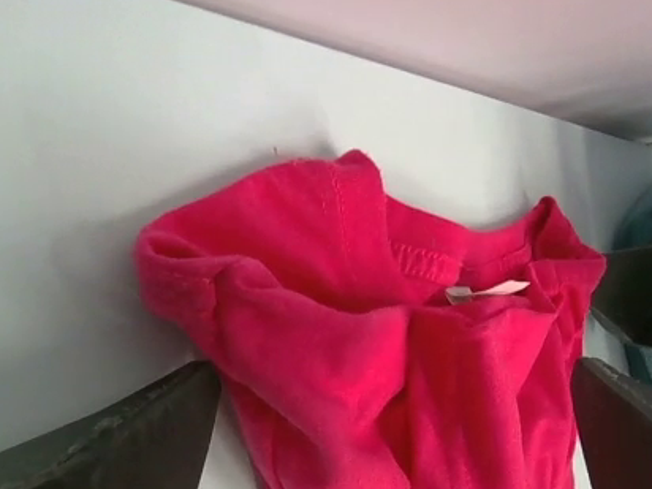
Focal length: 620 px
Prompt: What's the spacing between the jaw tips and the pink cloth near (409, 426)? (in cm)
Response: Around 3.5 centimeters, I'd say.

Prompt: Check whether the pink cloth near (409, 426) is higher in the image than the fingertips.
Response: No.

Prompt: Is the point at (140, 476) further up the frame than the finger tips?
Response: No.

